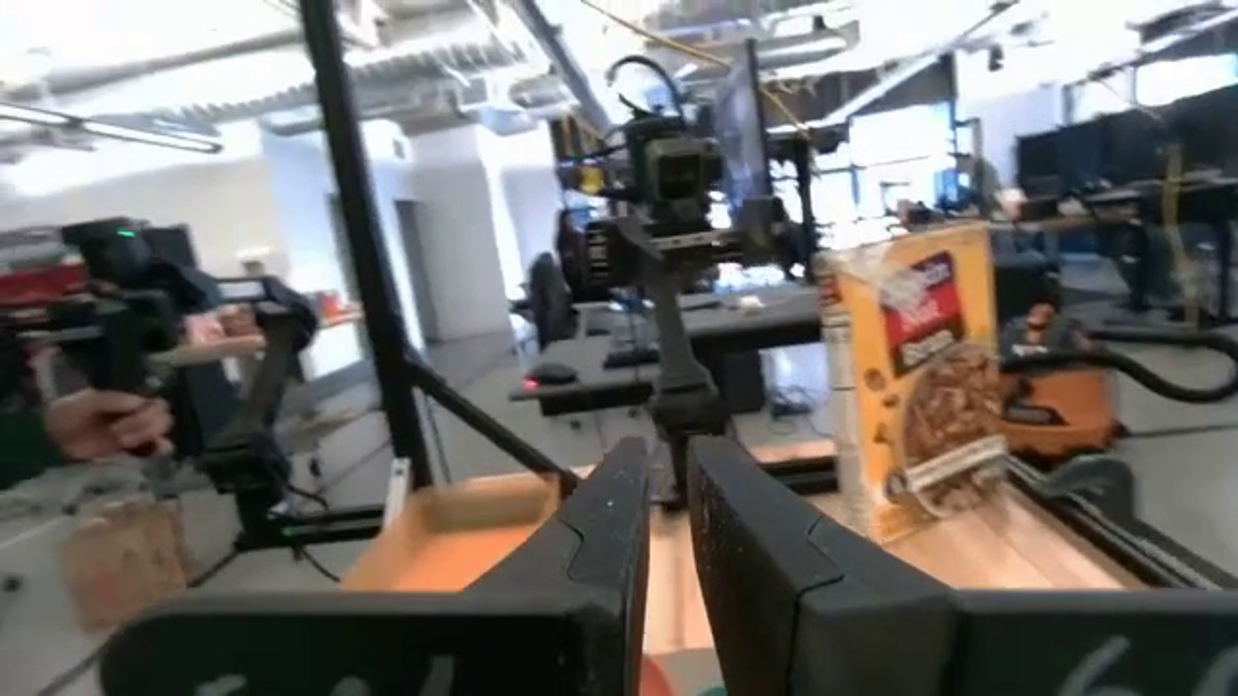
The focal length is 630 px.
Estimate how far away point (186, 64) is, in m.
4.505
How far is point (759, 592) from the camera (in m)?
0.073
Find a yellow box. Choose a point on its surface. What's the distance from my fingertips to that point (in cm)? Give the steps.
Where the fingertips would meet: at (675, 459), depth ≈ 10.9 cm
Yellow box: at (910, 321), depth ≈ 63.4 cm
Ahead = object depth − fingertip depth = 63.4 − 10.9 = 52.5 cm
Right of the fingertips ≈ 29.0 cm
Down from the fingertips ≈ -5.0 cm
Total distance = √(ahead² + right² + down²) = √(52.5² + 29.0² + (-5.0)²) = 60.2 cm
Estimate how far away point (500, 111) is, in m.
5.547
